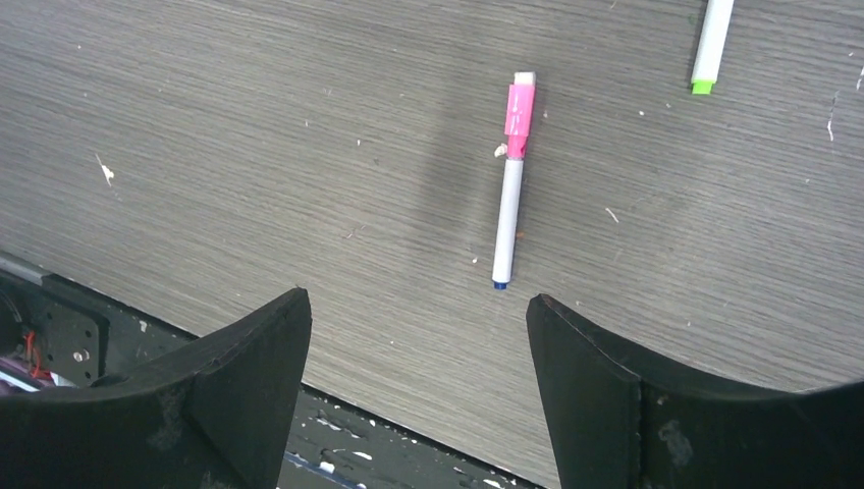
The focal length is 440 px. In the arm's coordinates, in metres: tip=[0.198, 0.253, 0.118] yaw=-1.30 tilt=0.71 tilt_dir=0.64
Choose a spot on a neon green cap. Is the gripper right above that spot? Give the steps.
Neon green cap: at (703, 86)
Where the gripper would land: (477, 242)
Offset right in the image ~ 0.102 m
Offset up in the image ~ 0.080 m
Image right, in the arm's axes = (cos(yaw), sin(yaw)) = (cos(-1.30), sin(-1.30)) = (0.267, -0.964)
Image up, in the arm's axes = (-sin(yaw), cos(yaw)) = (0.964, 0.267)
Move = offset right * image right + offset up * image up = 0.102 * (0.267, -0.964) + 0.080 * (0.964, 0.267) = (0.104, -0.077) m
New position = tip + move = (0.198, 0.253) + (0.104, -0.077) = (0.302, 0.176) m
Length of the move = sqrt(0.104**2 + (-0.077)**2) = 0.129 m
Lined up (within 0.02 m)? 0.129 >= 0.02, so no
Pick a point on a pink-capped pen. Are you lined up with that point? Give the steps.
Pink-capped pen: at (520, 101)
Where the gripper would land: (477, 242)
Offset right in the image ~ 0.022 m
Offset up in the image ~ 0.075 m
Image right, in the arm's axes = (cos(yaw), sin(yaw)) = (cos(-1.30), sin(-1.30)) = (0.267, -0.964)
Image up, in the arm's axes = (-sin(yaw), cos(yaw)) = (0.964, 0.267)
Move = offset right * image right + offset up * image up = 0.022 * (0.267, -0.964) + 0.075 * (0.964, 0.267) = (0.078, -0.001) m
New position = tip + move = (0.198, 0.253) + (0.078, -0.001) = (0.276, 0.252) m
Length of the move = sqrt(0.078**2 + (-0.001)**2) = 0.078 m
Lined up (within 0.02 m)? 0.078 >= 0.02, so no
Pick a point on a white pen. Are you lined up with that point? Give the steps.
White pen: at (709, 40)
Where the gripper would land: (477, 242)
Offset right in the image ~ 0.102 m
Offset up in the image ~ 0.098 m
Image right, in the arm's axes = (cos(yaw), sin(yaw)) = (cos(-1.30), sin(-1.30)) = (0.267, -0.964)
Image up, in the arm's axes = (-sin(yaw), cos(yaw)) = (0.964, 0.267)
Move = offset right * image right + offset up * image up = 0.102 * (0.267, -0.964) + 0.098 * (0.964, 0.267) = (0.122, -0.072) m
New position = tip + move = (0.198, 0.253) + (0.122, -0.072) = (0.320, 0.181) m
Length of the move = sqrt(0.122**2 + (-0.072)**2) = 0.142 m
Lined up (within 0.02 m)? 0.142 >= 0.02, so no
